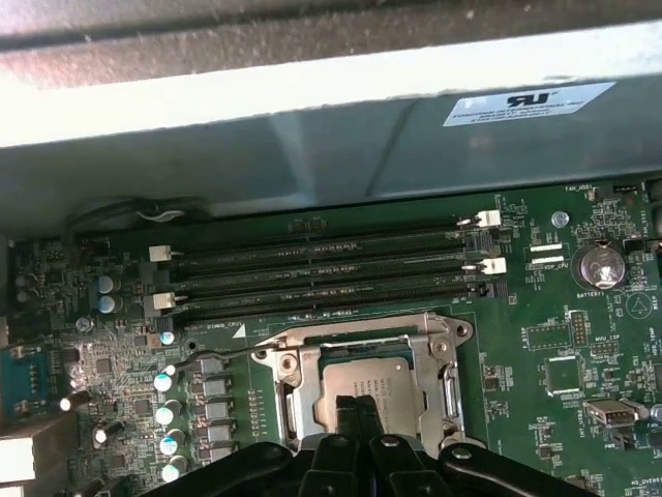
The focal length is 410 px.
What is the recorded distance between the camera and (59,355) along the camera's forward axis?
19.0 centimetres

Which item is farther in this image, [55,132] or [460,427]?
[460,427]

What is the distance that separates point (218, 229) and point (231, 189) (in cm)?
4.1

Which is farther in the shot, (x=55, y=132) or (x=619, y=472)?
(x=619, y=472)

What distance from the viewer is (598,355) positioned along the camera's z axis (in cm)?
18.9

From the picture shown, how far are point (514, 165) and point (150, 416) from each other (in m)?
0.191

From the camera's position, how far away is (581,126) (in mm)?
106

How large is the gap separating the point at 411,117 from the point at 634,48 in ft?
0.149

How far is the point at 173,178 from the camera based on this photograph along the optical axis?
13.1 centimetres

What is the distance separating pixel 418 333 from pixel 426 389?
0.081ft

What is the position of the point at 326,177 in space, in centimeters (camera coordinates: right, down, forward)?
(-0.2, -2.5, 13.7)

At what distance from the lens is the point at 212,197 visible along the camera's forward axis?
0.548ft

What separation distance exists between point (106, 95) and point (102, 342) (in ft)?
0.584

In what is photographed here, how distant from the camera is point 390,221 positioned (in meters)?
0.190

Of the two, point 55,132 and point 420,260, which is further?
point 420,260

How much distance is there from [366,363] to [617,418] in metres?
0.111

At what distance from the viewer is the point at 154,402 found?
19.0 centimetres

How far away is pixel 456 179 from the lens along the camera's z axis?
6.62 inches

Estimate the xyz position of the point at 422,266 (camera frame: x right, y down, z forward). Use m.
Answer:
(0.042, 0.006, 0.188)

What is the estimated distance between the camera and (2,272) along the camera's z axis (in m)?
0.183

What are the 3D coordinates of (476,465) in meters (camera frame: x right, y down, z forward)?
(0.036, 0.052, 0.100)
